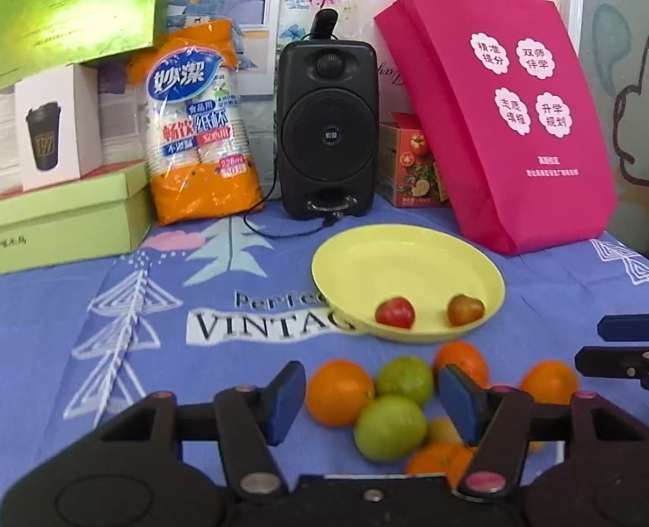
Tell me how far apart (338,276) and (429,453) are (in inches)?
8.72

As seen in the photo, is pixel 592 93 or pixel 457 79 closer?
pixel 457 79

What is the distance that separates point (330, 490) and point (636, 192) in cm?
114.6

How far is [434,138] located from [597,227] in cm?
28.8

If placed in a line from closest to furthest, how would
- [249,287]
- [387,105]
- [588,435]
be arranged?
[588,435], [249,287], [387,105]

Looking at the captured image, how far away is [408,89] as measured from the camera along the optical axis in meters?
0.48

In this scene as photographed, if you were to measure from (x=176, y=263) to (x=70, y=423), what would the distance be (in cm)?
22.5

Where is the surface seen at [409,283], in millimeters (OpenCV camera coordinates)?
(82, 20, 366)

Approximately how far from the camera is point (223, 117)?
1.515 ft

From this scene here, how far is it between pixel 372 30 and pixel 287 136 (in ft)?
0.81

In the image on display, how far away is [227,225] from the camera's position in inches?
18.84

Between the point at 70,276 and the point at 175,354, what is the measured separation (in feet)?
0.68

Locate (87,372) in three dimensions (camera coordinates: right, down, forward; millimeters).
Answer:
(-185, 80, 245)

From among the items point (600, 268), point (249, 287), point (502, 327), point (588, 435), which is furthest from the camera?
point (600, 268)

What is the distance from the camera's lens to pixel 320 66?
422mm

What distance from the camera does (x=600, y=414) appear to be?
0.07 meters

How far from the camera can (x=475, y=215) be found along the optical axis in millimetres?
420

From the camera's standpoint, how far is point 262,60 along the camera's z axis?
1.645ft

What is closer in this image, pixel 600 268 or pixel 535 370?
pixel 535 370

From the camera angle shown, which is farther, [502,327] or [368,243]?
[368,243]

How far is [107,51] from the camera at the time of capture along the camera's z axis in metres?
0.36

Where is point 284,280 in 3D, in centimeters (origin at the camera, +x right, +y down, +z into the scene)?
(-3.9, 1.7, 37.3)

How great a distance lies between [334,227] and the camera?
474mm
